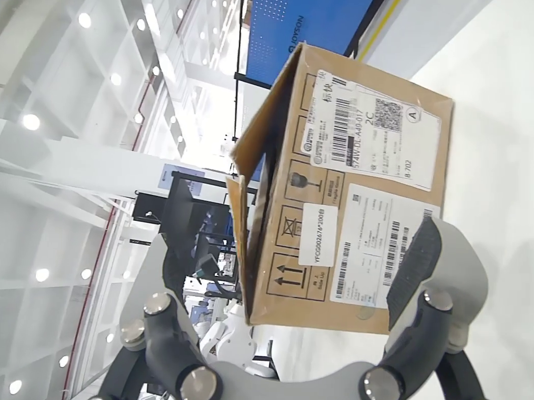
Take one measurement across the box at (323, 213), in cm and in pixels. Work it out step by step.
Actual size: about 24.6 cm
Endpoints: (282, 324), (378, 70)
Size in pixels = sqrt((378 - 282)^2 + (324 - 70)^2) = 272 px
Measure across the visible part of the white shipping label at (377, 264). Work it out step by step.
Actual size: about 9.9 cm
Endpoints: (368, 305), (395, 194)
Size in pixels = sqrt((395 - 368)^2 + (305 - 194)^2) = 114 px
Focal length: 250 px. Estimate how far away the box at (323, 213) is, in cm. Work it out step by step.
Depth = focal length * actual size / size in pixels = 250 * 24.6 / 272 = 22.6 cm
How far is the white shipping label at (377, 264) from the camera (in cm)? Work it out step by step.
Depth = focal length * actual size / size in pixels = 250 * 9.9 / 114 = 21.7 cm
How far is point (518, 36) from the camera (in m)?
0.172
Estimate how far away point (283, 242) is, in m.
0.196
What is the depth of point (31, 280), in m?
3.731
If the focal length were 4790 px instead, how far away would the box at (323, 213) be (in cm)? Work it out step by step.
Depth = focal length * actual size / size in pixels = 4790 * 24.6 / 272 = 433.2 cm
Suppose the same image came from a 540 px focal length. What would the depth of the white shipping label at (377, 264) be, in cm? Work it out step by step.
Depth = focal length * actual size / size in pixels = 540 * 9.9 / 114 = 46.9 cm
